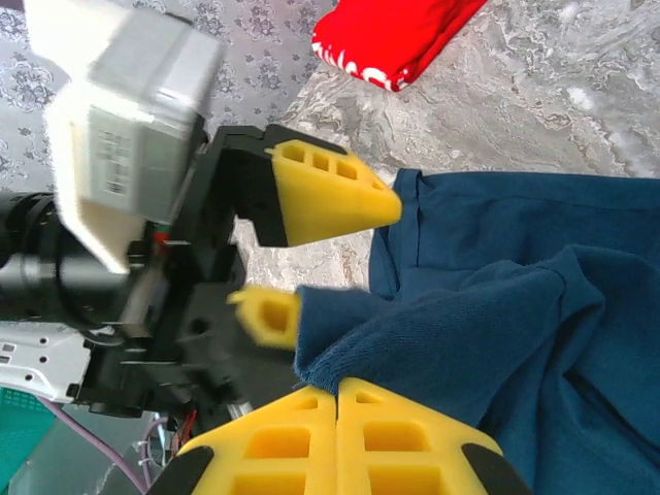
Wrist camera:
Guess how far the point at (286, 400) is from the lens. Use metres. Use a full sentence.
Relative to the camera, the point at (286, 400) sits at a depth of 0.080 metres.
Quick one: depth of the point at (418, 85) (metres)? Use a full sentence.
From the lens, the point at (418, 85) is about 0.485 metres away.
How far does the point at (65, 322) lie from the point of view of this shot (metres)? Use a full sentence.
The estimated depth of the point at (65, 322) from the camera is 0.158 metres.
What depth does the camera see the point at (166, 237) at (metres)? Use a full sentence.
Seen from the camera, the point at (166, 237) lies at a depth of 0.143 metres.
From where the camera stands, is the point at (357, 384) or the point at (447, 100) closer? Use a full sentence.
When the point at (357, 384) and the point at (447, 100) are compared by distance to the camera, the closer is the point at (357, 384).
